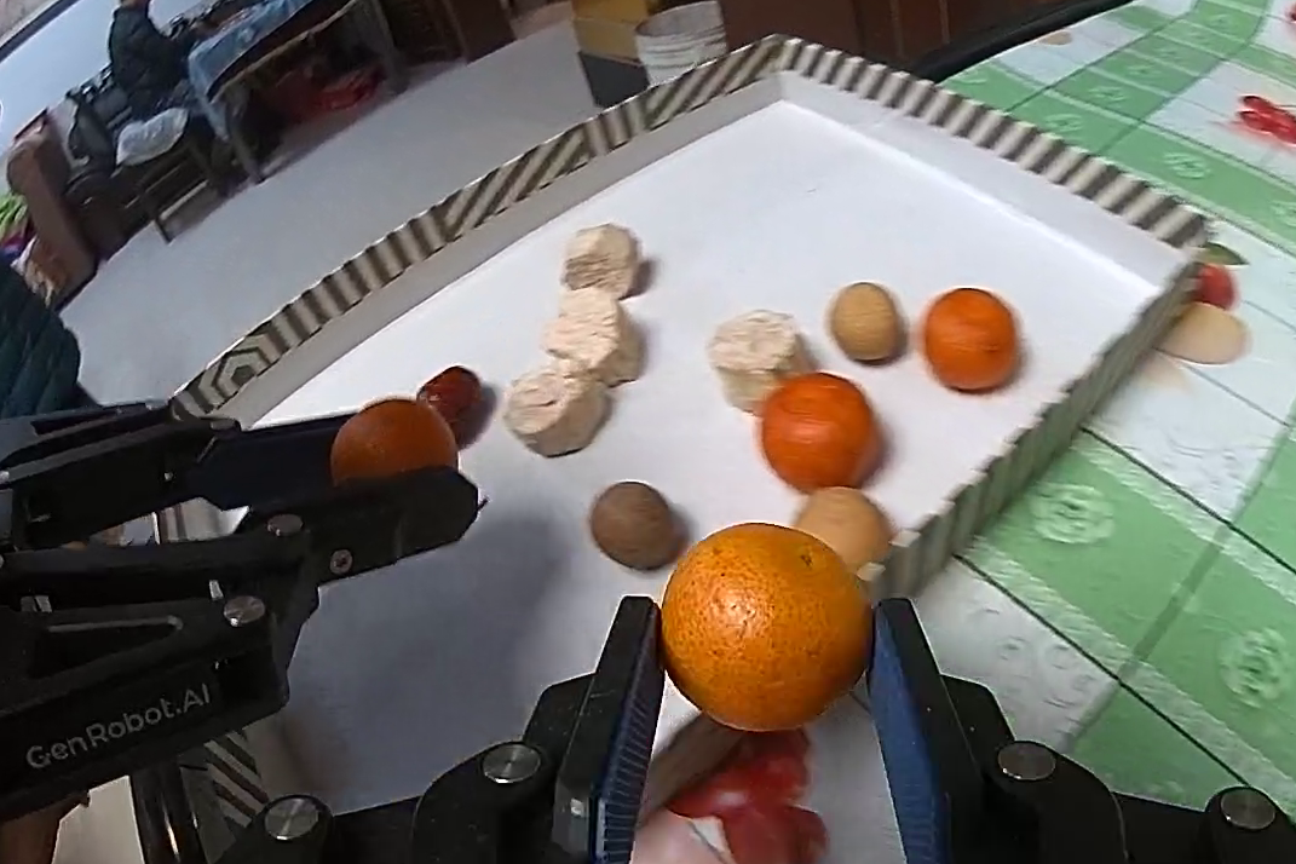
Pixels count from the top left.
> Please tell me the depth of the brighter orange at (769, 629) as seen from the camera. Report lengths in cm.
approximately 11 cm
> For the brighter orange at (769, 629), is its width over 2 cm?
yes
> Guess how far the tray is from the lens. Report lengths in cm.
approximately 31 cm
> Checking: how far is the tray at (789, 171) from the brighter orange at (769, 629) in cm?
approximately 25 cm
